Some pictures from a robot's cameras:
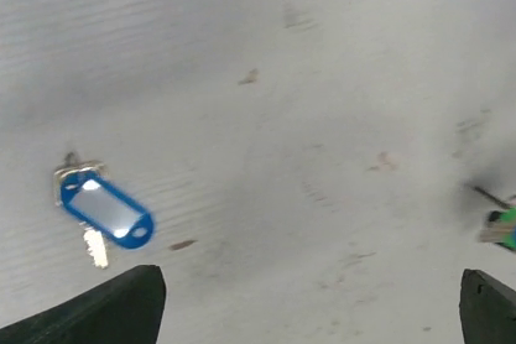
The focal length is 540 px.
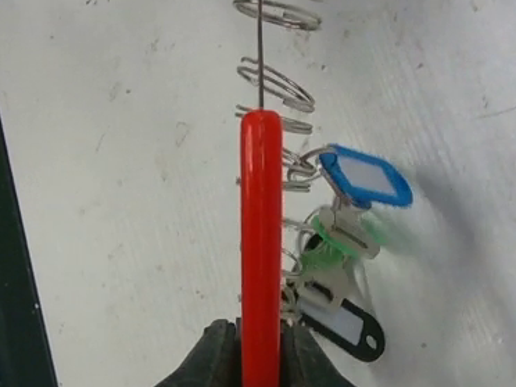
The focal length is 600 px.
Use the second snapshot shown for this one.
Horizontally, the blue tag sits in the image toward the right.
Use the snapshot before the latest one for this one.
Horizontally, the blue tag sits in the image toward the left.
